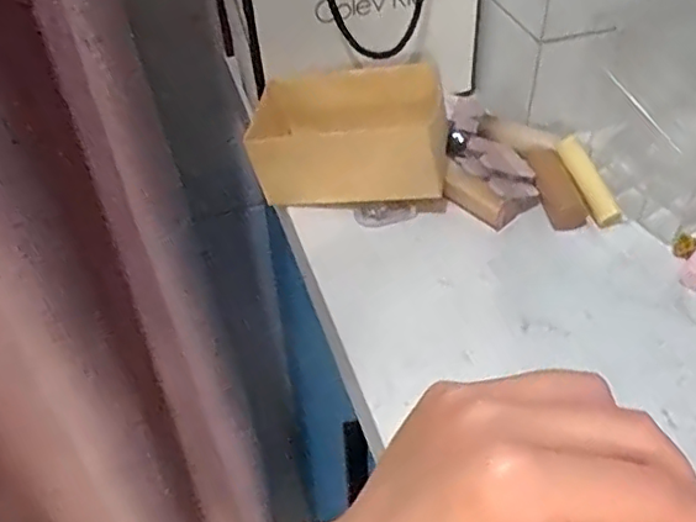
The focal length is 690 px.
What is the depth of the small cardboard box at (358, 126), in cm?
51.4
